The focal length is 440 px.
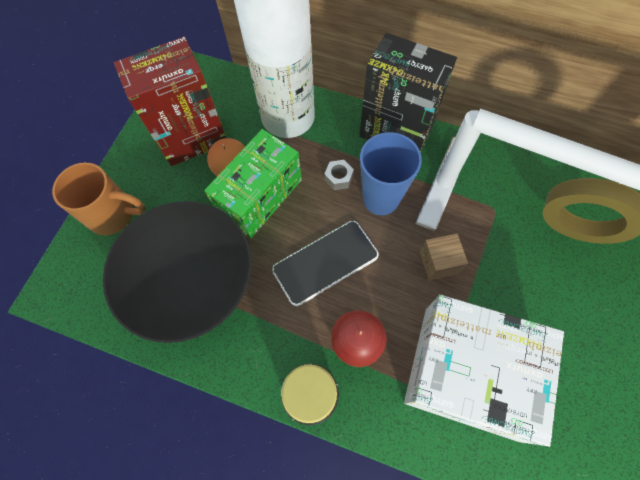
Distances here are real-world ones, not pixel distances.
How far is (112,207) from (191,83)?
0.665 feet

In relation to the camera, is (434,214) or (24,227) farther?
(24,227)

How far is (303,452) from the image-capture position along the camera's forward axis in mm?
1389

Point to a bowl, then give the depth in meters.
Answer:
(177, 272), 0.625 meters

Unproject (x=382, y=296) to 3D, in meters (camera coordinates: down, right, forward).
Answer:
(0.078, 0.087, 0.611)

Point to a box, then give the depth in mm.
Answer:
(256, 182), 590 mm

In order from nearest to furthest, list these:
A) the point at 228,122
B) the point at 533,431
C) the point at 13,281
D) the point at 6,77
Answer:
the point at 533,431 < the point at 228,122 < the point at 13,281 < the point at 6,77

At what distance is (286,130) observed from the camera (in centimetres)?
69.1

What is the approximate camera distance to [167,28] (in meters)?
2.055

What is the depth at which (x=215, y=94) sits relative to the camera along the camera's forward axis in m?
0.745

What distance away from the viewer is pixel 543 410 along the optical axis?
477 mm

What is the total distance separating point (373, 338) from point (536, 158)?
1.310ft

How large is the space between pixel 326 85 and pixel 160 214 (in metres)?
0.559

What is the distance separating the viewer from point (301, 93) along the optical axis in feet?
2.054

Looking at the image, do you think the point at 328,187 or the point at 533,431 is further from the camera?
the point at 328,187

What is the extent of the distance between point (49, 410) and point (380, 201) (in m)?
1.426

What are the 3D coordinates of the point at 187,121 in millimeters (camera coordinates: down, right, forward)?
(-168, -187, 624)

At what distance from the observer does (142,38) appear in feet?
6.677

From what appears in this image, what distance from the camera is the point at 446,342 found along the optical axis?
19.92 inches
